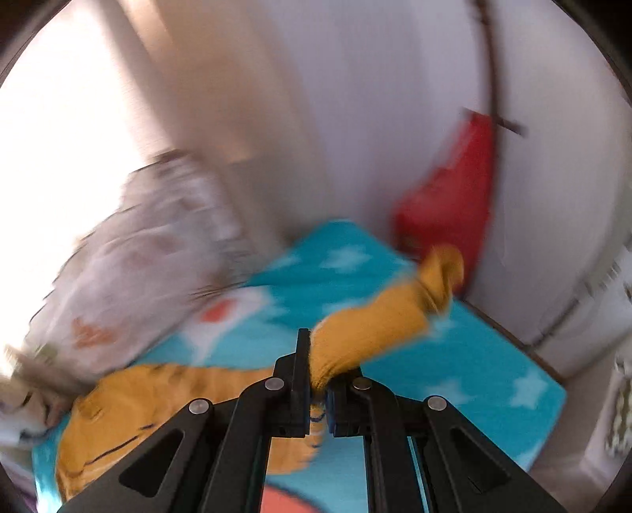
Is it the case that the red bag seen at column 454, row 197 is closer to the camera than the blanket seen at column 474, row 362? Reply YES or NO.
NO
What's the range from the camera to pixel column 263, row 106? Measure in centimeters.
29.1 cm from the camera.
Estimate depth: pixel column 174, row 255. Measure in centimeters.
It's 28.0 cm away.
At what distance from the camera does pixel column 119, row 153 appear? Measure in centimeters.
Approximately 24.4 cm.
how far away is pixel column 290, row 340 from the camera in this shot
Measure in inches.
It's about 12.6 in away.
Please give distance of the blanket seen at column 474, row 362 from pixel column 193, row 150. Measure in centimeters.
~46.7 cm
